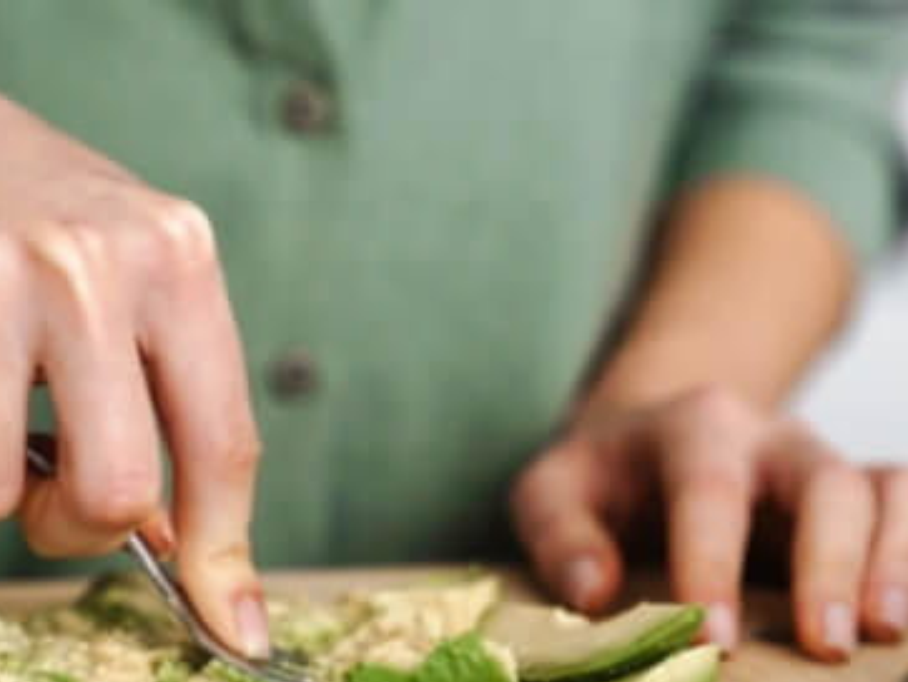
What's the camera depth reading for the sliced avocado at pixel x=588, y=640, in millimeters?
around 800 millimeters
